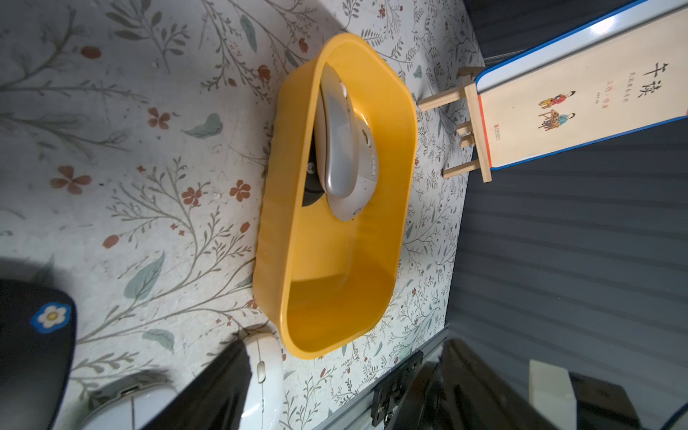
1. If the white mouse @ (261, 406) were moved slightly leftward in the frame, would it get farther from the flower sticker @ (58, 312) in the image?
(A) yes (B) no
B
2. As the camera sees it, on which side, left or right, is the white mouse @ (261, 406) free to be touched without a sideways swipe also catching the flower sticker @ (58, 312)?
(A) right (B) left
A
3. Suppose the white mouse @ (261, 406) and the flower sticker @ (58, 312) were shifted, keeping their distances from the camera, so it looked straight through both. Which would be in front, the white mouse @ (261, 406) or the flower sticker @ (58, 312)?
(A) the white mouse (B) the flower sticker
B
